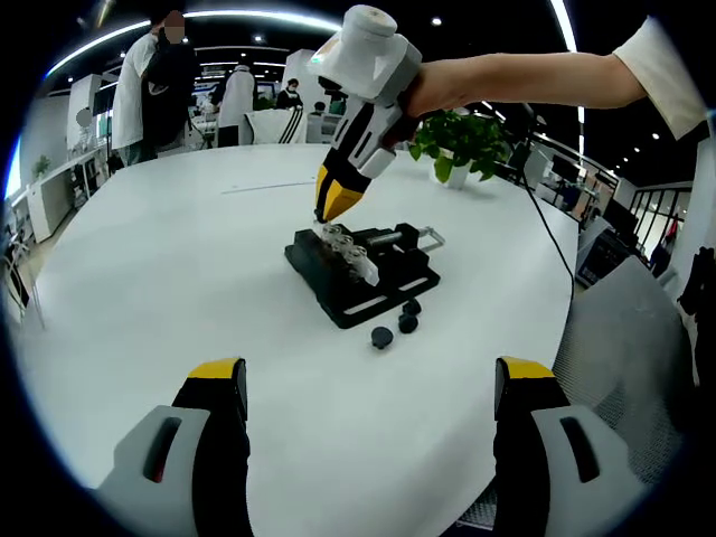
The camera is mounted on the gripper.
Let me know the depth of the vise at (336, 286).
[A] 22 cm
[B] 46 cm

A

Is pixel (373, 421) set back farther from the camera than the loose stoppers at (382, 337)?
[A] Yes
[B] No

B

How far into the scene is pixel (410, 432), counting from the camera?
[A] 13 cm
[B] 7 cm
[C] 4 cm

A

